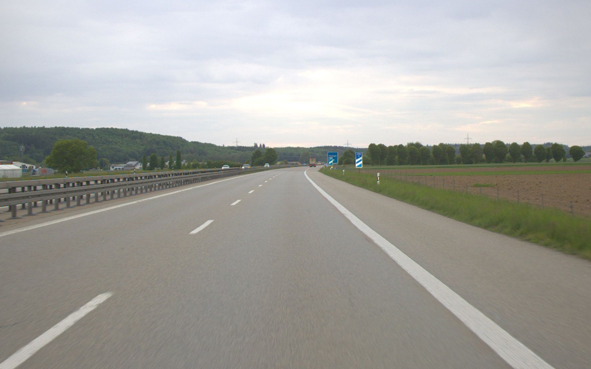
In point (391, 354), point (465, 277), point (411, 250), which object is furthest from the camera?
point (411, 250)

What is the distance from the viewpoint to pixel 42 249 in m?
20.1

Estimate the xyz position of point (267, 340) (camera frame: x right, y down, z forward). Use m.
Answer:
(-0.24, 1.34, 10.11)

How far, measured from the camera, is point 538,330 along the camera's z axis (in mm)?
10815

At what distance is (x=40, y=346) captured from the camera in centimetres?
964

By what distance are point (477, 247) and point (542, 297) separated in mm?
8053

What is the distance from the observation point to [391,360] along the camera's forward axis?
29.8 feet

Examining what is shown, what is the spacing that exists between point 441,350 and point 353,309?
2.61 m

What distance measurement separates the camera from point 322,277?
1559 cm

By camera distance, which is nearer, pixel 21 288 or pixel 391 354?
pixel 391 354

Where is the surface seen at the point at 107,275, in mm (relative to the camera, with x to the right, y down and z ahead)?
(-2533, 1215, 15781)

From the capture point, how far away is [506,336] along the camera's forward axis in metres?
10.5

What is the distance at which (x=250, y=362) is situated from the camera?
29.5 feet

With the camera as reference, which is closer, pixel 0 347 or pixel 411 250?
pixel 0 347

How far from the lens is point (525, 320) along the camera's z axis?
11.5 meters

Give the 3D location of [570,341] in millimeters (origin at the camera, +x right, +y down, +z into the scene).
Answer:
(2390, 1357, 10165)

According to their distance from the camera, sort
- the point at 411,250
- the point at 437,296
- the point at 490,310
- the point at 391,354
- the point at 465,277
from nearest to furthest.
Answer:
the point at 391,354, the point at 490,310, the point at 437,296, the point at 465,277, the point at 411,250

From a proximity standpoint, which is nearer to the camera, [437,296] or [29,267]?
[437,296]

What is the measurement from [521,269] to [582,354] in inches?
301

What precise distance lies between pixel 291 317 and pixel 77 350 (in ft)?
9.03

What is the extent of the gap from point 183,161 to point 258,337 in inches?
2507

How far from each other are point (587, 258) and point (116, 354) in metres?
11.7

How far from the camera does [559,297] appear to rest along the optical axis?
1354 centimetres
